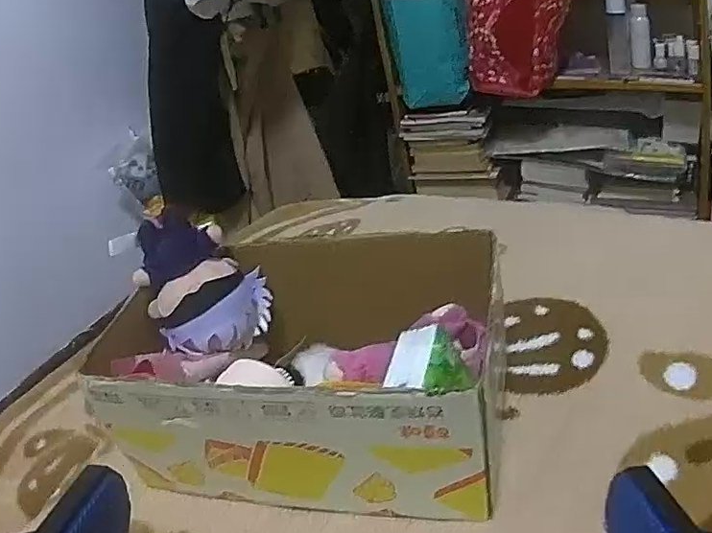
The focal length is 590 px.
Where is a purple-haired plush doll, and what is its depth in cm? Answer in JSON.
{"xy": [206, 305], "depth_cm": 39.9}
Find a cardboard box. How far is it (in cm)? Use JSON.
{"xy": [371, 452], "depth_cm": 30.2}
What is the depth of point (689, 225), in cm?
55.3
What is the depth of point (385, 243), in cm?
39.2
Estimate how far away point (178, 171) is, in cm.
124.9
